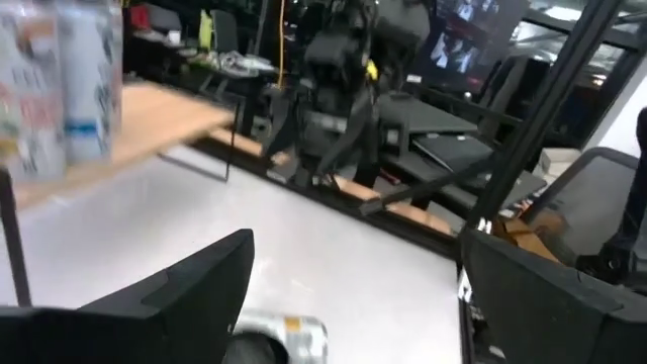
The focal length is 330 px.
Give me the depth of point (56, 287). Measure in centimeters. Maybe 38.2 cm.
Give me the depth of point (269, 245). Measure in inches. That's 22.0 in.
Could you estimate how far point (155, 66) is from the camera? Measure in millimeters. 3237 mm or so.
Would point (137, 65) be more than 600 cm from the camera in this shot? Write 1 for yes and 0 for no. 0
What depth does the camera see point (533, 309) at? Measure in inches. The camera is 2.9 in from point (533, 309).
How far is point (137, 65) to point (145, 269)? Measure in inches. Straight line: 135.2 in.
